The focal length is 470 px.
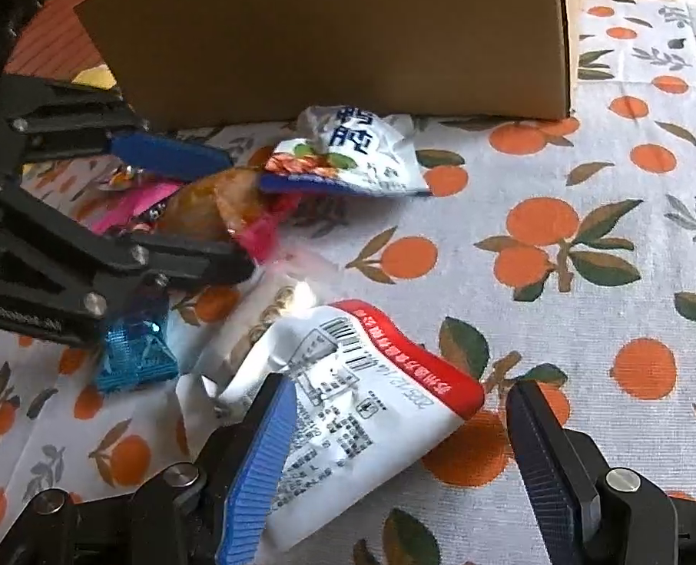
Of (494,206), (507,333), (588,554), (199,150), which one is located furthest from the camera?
(199,150)

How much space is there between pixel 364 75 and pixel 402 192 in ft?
0.24

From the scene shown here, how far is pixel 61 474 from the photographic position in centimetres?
16.1

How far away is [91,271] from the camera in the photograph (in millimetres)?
143

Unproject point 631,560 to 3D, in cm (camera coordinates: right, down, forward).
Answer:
(3.9, 4.1, 5.0)

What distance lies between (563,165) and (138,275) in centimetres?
16.8

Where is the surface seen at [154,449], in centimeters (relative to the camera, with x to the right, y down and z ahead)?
(-7.2, 6.1, 15.6)

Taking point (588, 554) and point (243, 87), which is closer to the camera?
point (588, 554)

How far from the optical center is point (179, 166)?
208 millimetres

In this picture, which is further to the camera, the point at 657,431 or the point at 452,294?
the point at 452,294

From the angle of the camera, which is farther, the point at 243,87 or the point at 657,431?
the point at 243,87

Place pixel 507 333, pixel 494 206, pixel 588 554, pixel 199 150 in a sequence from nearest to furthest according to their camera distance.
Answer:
pixel 588 554, pixel 507 333, pixel 494 206, pixel 199 150

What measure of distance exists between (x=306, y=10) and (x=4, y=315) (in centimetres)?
18.0

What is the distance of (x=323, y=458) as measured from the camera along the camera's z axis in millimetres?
121

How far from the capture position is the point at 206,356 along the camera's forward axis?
0.16 m

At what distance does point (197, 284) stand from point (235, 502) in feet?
0.35

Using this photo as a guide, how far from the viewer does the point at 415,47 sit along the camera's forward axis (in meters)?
0.19

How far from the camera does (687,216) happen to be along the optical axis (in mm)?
140

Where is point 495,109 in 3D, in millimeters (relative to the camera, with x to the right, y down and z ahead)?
(68, -82, 204)

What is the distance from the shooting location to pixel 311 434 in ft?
0.41

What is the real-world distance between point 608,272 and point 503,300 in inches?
1.47

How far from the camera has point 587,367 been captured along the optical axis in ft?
0.41

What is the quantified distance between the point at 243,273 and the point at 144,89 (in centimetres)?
20.2
